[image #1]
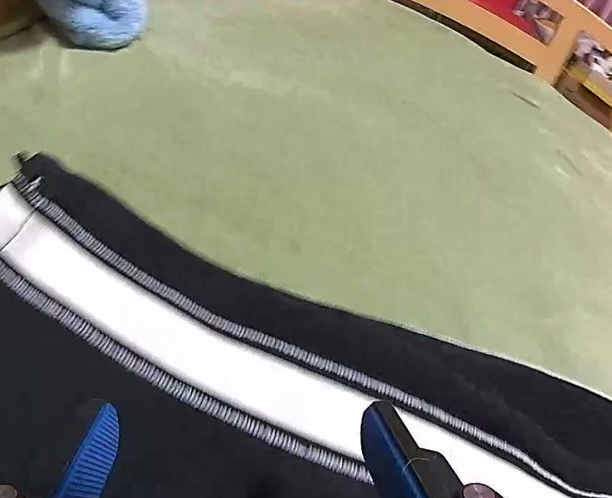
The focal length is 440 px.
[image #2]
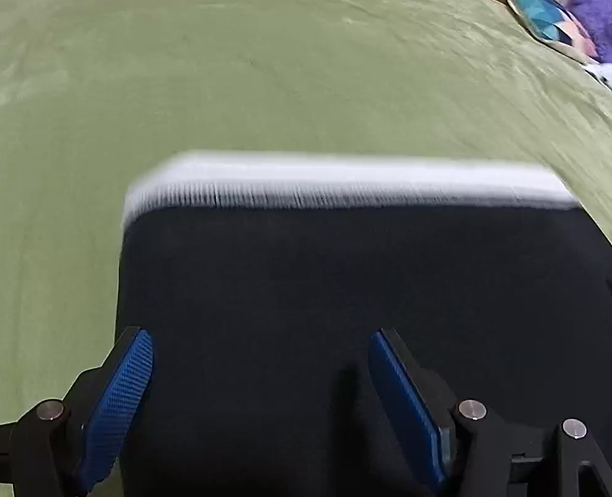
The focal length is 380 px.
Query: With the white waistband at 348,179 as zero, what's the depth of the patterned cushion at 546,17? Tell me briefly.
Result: Close to 60.4 cm.
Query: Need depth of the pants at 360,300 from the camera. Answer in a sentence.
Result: Its depth is about 15.4 cm.
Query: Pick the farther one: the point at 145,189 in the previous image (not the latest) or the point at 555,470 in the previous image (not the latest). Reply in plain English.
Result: Looks like the point at 145,189 in the previous image (not the latest).
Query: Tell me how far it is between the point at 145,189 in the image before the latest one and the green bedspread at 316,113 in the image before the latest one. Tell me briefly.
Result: About 21.5 cm.
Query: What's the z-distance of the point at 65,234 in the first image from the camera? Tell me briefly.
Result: Looks like 21.3 cm.
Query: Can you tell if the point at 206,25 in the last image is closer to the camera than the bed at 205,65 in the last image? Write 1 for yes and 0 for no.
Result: 0
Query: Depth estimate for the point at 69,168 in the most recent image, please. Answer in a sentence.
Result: It's about 23.5 cm away.
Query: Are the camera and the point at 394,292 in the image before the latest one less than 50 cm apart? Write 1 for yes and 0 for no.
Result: 1
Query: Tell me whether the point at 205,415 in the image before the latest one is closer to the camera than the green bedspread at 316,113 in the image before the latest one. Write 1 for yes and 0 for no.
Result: 1
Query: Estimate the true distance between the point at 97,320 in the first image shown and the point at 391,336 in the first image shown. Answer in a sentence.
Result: The distance is about 16.1 cm.
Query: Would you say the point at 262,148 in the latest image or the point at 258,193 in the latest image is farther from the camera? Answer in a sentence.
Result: The point at 262,148 in the latest image is the more distant one.
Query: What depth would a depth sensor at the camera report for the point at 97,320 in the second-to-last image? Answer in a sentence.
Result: The point at 97,320 in the second-to-last image sits about 19.6 cm away.
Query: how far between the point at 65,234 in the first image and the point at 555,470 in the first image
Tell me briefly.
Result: Somewhere around 32.4 cm.
